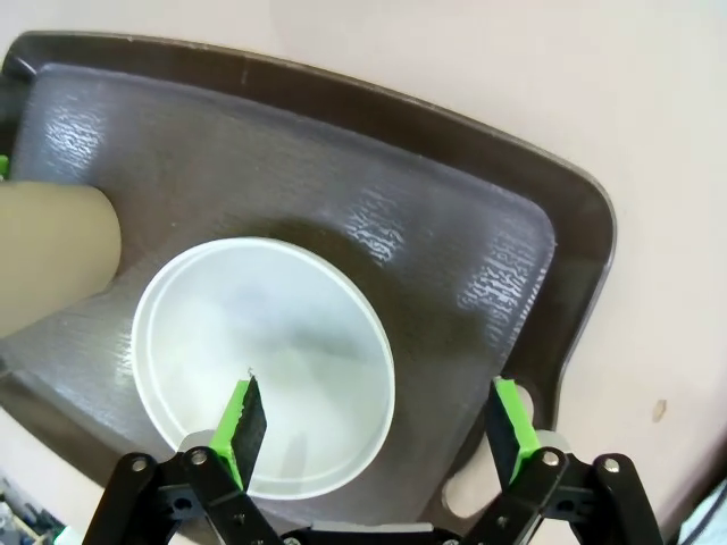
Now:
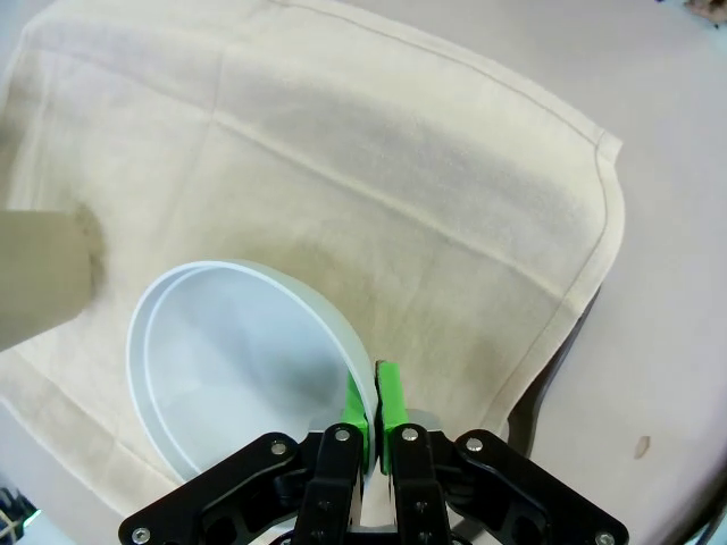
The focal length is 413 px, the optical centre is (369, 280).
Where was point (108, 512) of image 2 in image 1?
hidden
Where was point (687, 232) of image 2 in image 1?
[694, 199]
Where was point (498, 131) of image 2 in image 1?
[505, 107]
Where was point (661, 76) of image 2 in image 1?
[662, 46]
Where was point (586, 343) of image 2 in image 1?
[602, 312]
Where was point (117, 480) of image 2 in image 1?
hidden
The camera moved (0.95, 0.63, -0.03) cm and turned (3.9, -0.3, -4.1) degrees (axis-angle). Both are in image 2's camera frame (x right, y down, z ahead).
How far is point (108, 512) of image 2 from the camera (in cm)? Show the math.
Match in image 1: hidden, so can't triangulate
Estimated depth ≈ 25.5 cm
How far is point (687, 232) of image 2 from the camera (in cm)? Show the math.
Match in image 1: (694, 199)
Lens distortion: too large to triangulate
Estimated depth ≈ 17.4 cm
